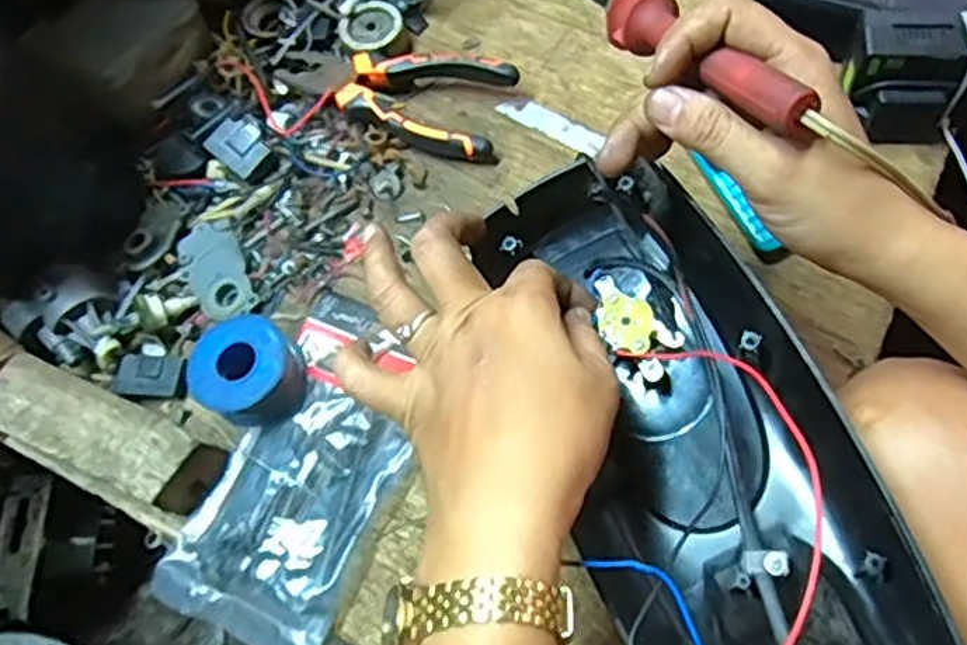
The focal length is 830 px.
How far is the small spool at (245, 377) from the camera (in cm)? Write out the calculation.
Opposite edges: (185, 371), (306, 371)
Physical size parallel to the image plane ~ 6.7 cm
Apparent size = 306 - 185 = 121 px
Distance = focal length * physical size / apparent size = 830 * 6.7 / 121 = 46.0 cm
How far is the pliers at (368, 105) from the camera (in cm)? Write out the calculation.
Opposite edges: (274, 74), (518, 82)
Physical size parallel to the image plane ~ 15.9 cm
Apparent size = sqrt((518 - 274)**2 + (82 - 74)**2) = 244 px
Distance = focal length * physical size / apparent size = 830 * 15.9 / 244 = 54.1 cm
